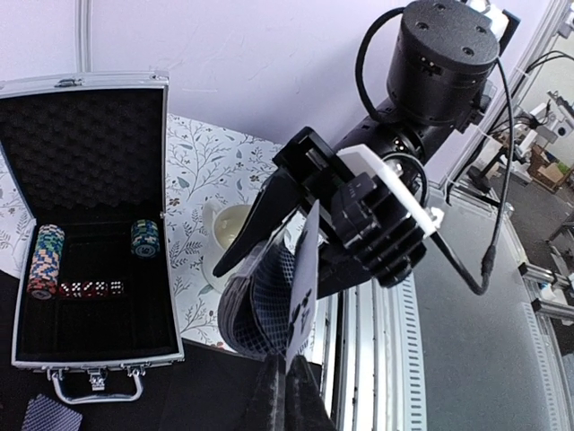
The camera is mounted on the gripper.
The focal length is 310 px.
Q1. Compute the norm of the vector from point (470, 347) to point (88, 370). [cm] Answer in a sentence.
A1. I'd say 55.7 centimetres.

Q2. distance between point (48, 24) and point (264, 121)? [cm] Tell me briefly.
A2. Approximately 58.3 centimetres.

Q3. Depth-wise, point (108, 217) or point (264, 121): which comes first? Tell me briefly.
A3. Looks like point (108, 217).

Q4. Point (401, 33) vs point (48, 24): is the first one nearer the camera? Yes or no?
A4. yes

